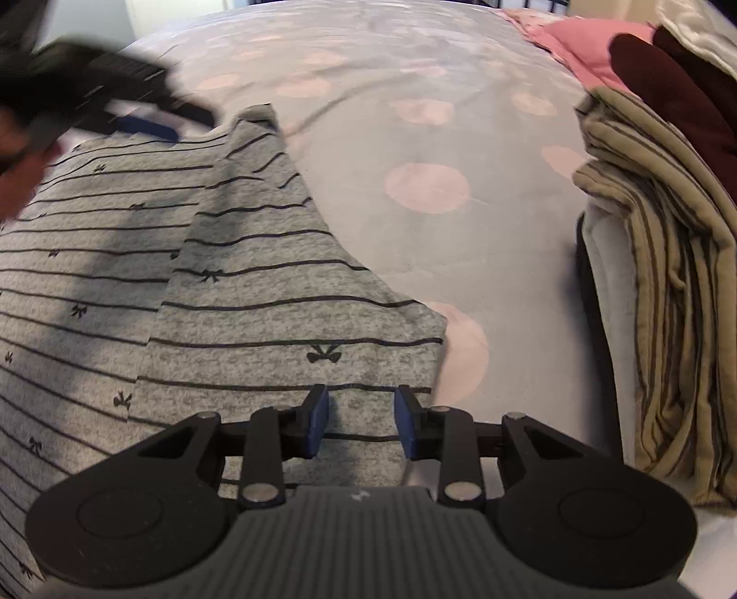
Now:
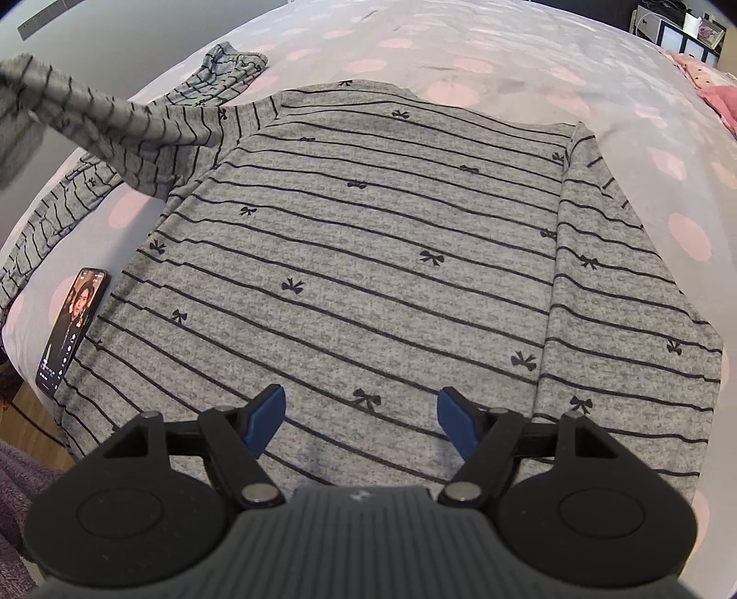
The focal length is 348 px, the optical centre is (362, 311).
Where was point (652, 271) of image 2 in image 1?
[299, 256]
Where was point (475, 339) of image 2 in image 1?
[91, 383]
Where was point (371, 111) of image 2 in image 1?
[82, 173]
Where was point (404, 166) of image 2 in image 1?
[88, 223]
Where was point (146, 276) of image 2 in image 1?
out of view
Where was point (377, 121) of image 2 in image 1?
[84, 182]
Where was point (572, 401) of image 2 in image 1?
hidden
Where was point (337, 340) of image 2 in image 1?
[22, 398]
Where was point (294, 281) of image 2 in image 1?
[9, 353]
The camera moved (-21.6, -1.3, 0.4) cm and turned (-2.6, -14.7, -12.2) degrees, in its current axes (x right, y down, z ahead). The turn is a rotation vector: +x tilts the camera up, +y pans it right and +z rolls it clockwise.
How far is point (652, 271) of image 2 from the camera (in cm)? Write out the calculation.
In image 1: (299, 256)
Lens distortion: too large to triangulate
Depth by eye: about 21.1 cm
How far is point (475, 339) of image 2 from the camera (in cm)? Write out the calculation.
In image 1: (91, 383)
Lens distortion: too large to triangulate
Depth by eye: about 22.1 cm
